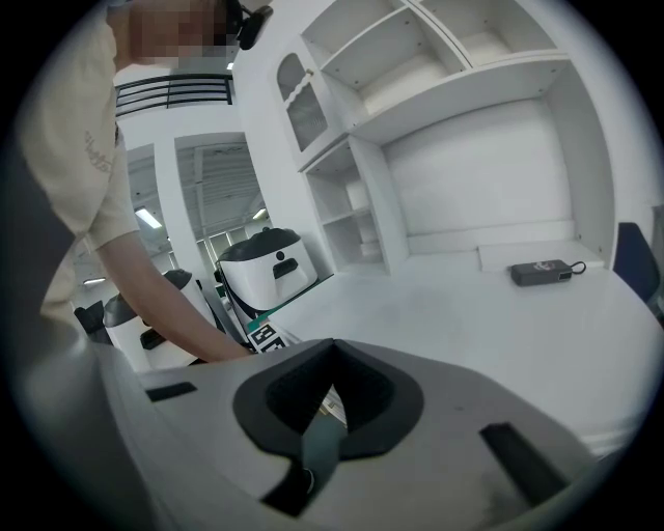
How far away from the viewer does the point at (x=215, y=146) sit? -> That's 135.8 cm.
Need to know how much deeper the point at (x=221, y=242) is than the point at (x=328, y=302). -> The point at (x=221, y=242) is farther by 494.2 cm.
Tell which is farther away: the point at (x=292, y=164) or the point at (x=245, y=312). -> The point at (x=292, y=164) is the farther one.
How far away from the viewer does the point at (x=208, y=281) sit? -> 118.1 cm.
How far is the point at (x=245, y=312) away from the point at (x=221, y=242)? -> About 612.1 cm, straight-line.
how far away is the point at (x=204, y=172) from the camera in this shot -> Its depth is about 201.7 cm.
